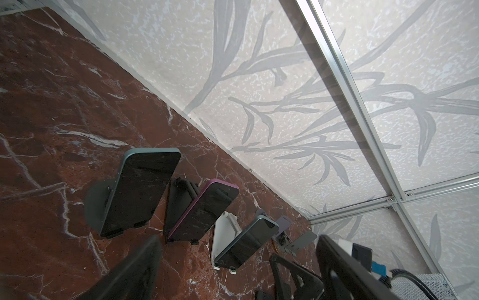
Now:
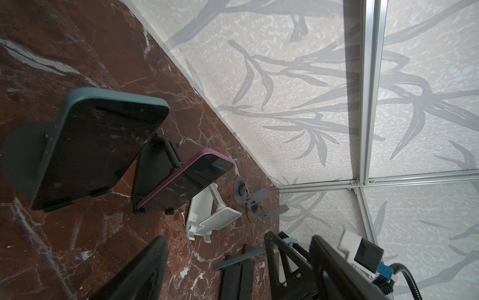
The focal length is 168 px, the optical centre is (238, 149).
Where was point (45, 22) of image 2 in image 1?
[109, 118]
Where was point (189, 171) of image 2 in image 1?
[203, 202]
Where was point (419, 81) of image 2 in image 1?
[404, 87]
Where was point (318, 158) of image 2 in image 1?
[340, 179]
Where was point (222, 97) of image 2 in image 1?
[232, 141]
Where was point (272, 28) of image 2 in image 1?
[259, 81]
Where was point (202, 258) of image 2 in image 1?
[230, 292]
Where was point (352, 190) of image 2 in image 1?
[391, 207]
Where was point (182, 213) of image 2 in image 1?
[206, 245]
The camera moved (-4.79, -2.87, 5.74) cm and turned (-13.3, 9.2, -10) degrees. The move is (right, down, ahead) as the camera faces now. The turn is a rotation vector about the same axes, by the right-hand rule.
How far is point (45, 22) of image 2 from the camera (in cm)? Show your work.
Match in image 1: (109, 118)
Lens distortion: small, but non-square pixels can throw off triangulation
Depth by eye: about 21.0 cm
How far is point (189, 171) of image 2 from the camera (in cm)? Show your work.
Match in image 1: (203, 202)
Lens distortion: small
Without the rotation = (203, 202) rotated by (13.3, -9.2, 10) degrees = (170, 154)
Parallax in x = 170 - 189 = -19 px
Pixels from centre = 170 - 238 = -68 px
Depth = (focal length * move right - pixels from centre * move ahead) / parallax = (168 * (-4.79) - (-68) * 5.74) / (-19) = (-804.72 - (-390.32)) / (-19) = -414.4 / (-19) = 21.8 cm
